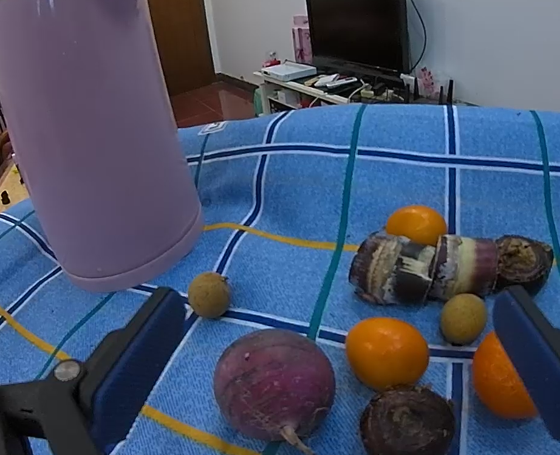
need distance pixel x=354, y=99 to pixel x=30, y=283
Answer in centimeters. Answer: About 150.3 cm
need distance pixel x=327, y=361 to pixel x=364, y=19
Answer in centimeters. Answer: About 180.1 cm
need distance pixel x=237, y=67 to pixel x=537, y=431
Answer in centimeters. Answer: About 387.4 cm
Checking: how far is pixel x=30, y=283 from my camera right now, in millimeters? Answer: About 265 mm
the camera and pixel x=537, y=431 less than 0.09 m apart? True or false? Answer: False
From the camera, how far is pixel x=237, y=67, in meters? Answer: About 3.545 m
